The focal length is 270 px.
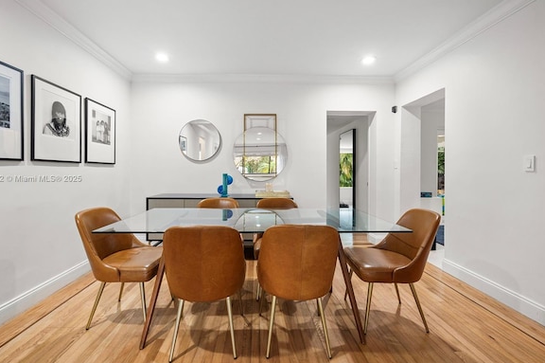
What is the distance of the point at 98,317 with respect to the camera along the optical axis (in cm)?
201

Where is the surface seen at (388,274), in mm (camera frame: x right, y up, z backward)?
(770, -618, -1833)

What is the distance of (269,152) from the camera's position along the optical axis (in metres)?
4.06

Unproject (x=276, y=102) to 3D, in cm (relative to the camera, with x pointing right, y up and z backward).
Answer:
(6, 118, -404)

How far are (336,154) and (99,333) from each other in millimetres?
5656

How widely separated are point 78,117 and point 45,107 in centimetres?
45

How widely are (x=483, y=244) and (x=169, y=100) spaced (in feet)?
13.6

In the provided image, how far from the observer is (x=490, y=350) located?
1.77m

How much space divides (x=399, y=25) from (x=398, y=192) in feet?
7.25

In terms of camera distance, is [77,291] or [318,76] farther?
[318,76]

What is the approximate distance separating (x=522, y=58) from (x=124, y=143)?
4.40 meters

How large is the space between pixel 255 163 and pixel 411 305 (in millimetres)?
2592

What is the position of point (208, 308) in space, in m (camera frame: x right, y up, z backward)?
(-0.53, -1.04, -2.21)

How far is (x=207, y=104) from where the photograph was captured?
13.0 feet

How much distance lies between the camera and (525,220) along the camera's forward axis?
7.28 feet

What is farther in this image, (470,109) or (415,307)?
(470,109)

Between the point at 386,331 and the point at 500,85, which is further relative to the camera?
the point at 500,85

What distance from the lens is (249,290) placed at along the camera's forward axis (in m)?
2.56

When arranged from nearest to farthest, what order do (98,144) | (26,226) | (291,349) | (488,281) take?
(291,349) < (26,226) < (488,281) < (98,144)

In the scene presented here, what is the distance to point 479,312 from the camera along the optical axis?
2.23 m

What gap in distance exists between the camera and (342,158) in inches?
334

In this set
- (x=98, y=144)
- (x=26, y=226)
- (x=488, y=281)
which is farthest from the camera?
(x=98, y=144)

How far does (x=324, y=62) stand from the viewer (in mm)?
3465
